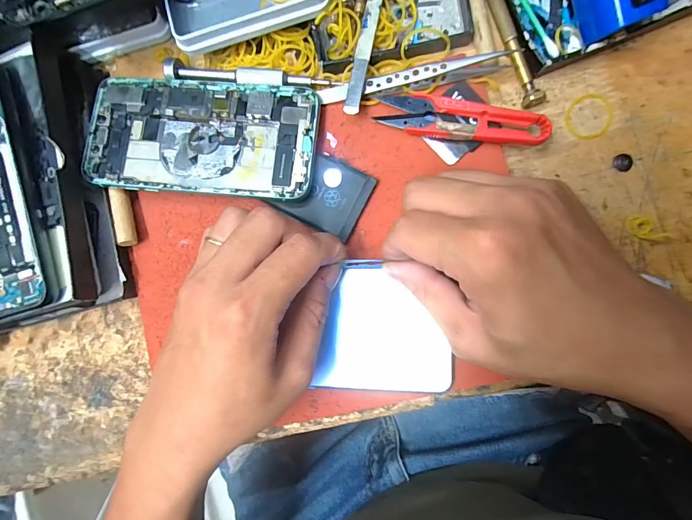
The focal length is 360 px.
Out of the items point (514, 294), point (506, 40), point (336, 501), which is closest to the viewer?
point (514, 294)

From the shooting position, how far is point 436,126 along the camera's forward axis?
220 mm

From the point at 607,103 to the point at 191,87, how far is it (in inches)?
10.32

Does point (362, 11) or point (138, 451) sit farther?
point (362, 11)

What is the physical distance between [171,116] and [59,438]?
233 millimetres

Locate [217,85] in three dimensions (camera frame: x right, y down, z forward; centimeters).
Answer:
(-8.4, -11.4, 23.7)

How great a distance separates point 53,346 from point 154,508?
150 millimetres

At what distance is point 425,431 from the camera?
0.38 metres

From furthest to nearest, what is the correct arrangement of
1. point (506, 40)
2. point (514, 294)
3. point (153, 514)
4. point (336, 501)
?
point (336, 501), point (506, 40), point (153, 514), point (514, 294)

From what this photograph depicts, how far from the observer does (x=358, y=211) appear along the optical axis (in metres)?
0.23

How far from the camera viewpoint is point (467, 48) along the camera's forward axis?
9.14 inches

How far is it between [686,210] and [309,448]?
1.283ft

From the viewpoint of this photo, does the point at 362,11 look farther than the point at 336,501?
No

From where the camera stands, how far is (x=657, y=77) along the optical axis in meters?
0.22

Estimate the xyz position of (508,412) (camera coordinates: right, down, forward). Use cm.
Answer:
(16.7, 15.6, 37.3)

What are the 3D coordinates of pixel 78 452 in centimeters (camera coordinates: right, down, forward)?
(-18.4, 13.2, 25.0)

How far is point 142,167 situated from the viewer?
0.784 ft

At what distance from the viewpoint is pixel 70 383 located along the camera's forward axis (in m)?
0.26

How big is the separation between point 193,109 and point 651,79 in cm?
28.6

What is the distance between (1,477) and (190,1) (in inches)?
13.75

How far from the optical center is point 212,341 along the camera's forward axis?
0.17 meters

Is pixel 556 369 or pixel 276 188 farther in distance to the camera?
pixel 276 188

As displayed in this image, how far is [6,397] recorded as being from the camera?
25.8 cm
